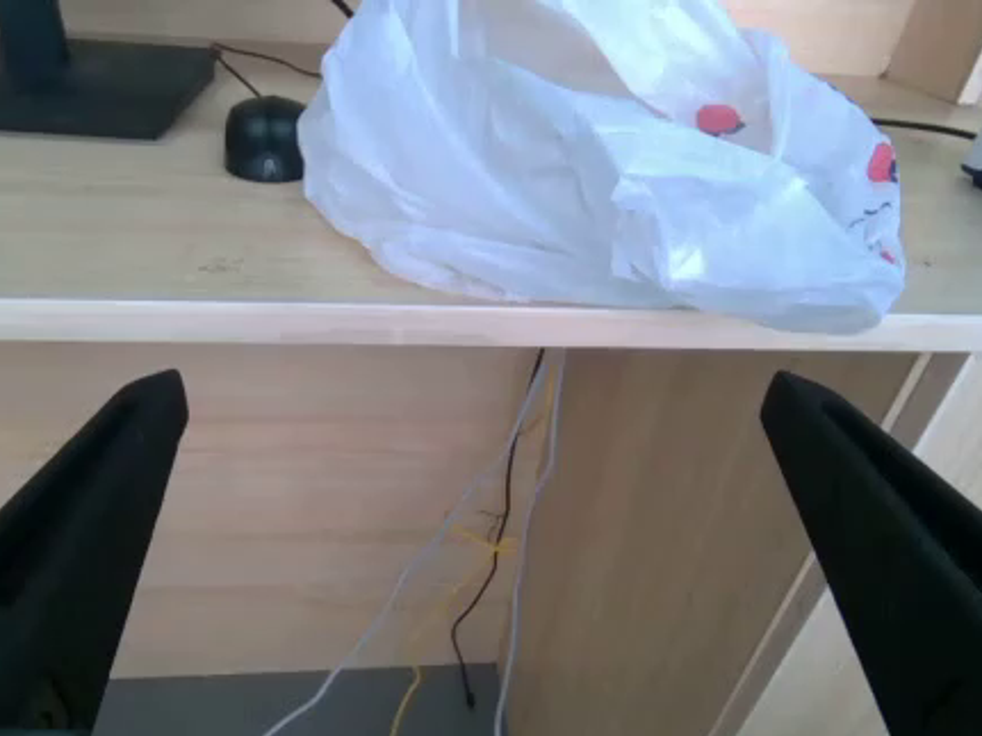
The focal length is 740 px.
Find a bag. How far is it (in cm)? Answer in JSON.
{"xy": [609, 160], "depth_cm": 21.6}
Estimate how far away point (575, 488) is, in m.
0.78
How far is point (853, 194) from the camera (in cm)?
33.7
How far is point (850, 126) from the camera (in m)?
0.38
